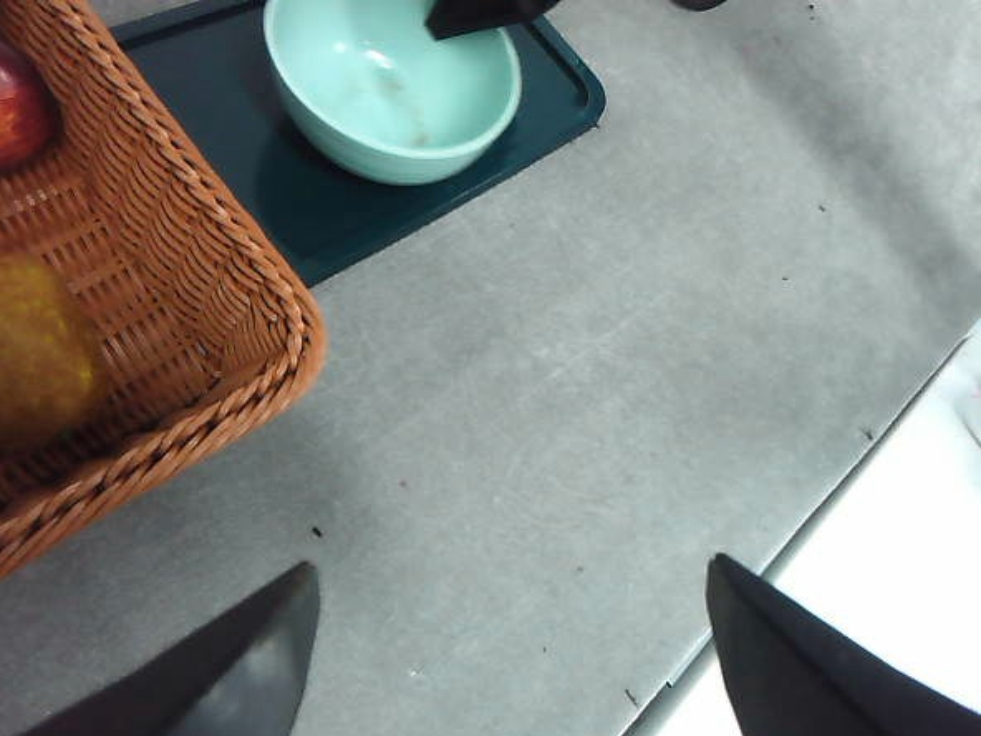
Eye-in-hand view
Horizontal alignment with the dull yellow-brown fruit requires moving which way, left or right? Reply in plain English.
To grasp the dull yellow-brown fruit, the jaws have to slide left.
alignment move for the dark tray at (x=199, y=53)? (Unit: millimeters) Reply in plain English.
The horizontal and vertical correction to target the dark tray is 164 millimetres to the left and 101 millimetres up.
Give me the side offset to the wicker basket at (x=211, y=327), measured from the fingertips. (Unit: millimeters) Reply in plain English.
With respect to the gripper tips, the lateral displacement of the wicker basket is 130 millimetres to the left.
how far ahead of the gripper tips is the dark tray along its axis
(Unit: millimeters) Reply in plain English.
The gripper's remaining advance to be level with the dark tray is 323 millimetres.
